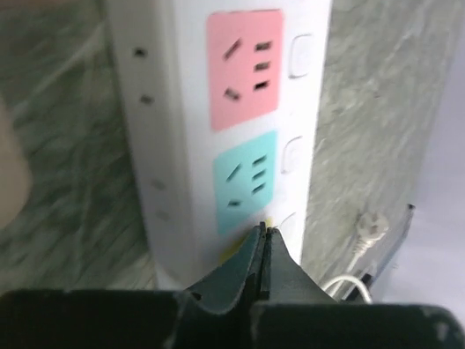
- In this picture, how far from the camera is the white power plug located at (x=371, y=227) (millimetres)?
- 372 mm
